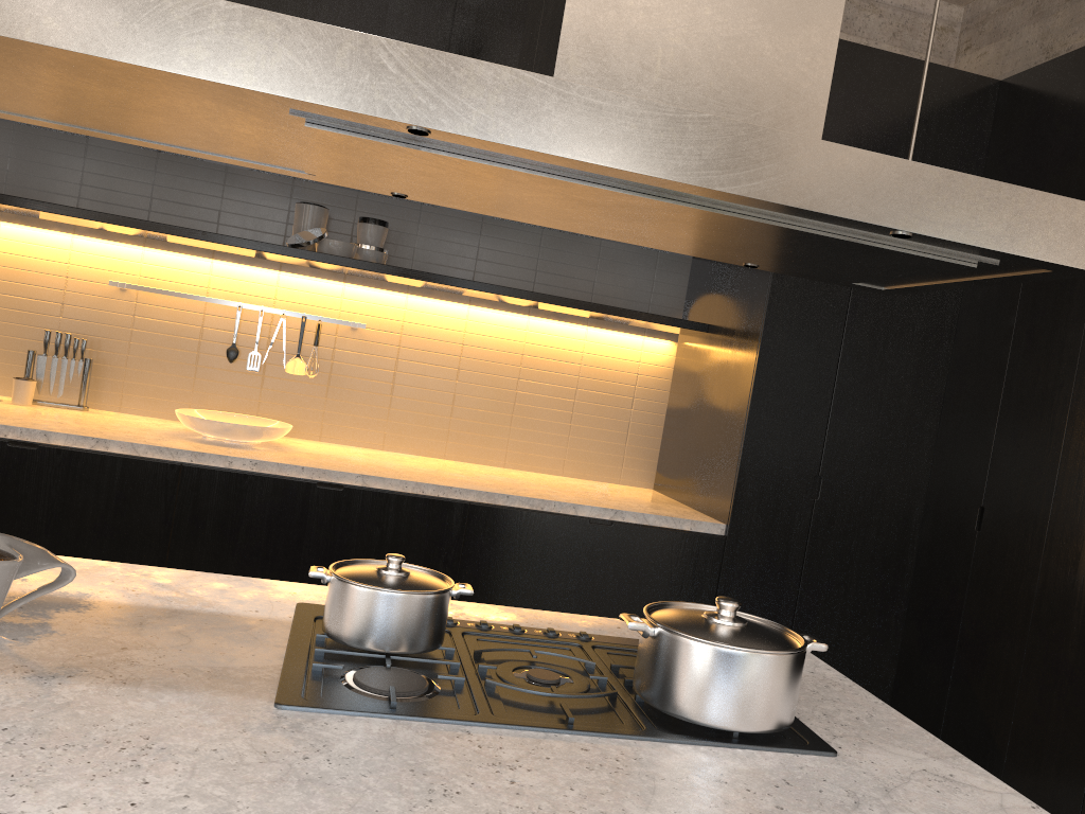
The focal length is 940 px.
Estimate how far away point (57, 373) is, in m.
4.171
